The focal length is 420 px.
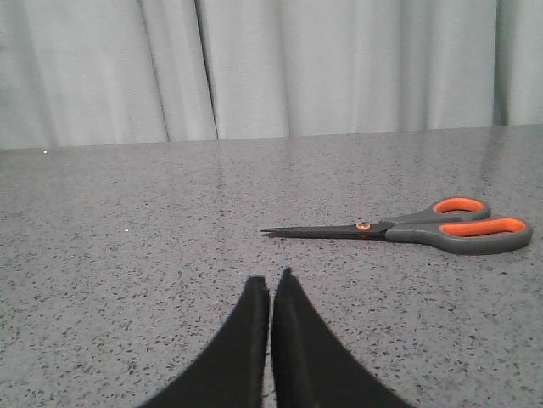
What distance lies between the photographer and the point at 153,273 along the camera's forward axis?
29.6cm

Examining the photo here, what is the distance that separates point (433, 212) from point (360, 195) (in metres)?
0.08

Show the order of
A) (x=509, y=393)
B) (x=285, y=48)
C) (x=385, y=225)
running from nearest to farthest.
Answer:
(x=509, y=393) → (x=385, y=225) → (x=285, y=48)

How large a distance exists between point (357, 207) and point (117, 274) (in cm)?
20.9

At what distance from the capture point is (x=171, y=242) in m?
0.34

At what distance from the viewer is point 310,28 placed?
576 mm

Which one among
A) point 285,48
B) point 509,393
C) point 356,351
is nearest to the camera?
point 509,393

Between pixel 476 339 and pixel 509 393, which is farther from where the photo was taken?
pixel 476 339

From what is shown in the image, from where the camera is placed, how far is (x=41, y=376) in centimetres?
21.5

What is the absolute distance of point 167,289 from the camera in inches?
10.91

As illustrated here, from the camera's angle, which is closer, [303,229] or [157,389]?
[157,389]

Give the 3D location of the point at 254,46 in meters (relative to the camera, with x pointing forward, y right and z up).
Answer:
(0.556, -0.024, 0.186)

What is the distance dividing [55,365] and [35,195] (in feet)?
0.89

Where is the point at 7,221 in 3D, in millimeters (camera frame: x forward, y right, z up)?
(388, -243, -31)

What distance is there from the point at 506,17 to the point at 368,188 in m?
0.35

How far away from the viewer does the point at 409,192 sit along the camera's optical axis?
1.338 ft

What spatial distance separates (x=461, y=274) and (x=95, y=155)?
475 mm

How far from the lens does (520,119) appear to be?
600mm

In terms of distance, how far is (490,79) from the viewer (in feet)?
1.92

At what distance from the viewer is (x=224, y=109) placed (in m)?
0.59

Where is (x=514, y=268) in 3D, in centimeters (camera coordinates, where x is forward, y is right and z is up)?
(28.3, 16.2, -5.4)

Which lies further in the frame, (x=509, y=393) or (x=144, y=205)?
(x=144, y=205)

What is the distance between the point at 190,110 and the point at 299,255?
35.1cm
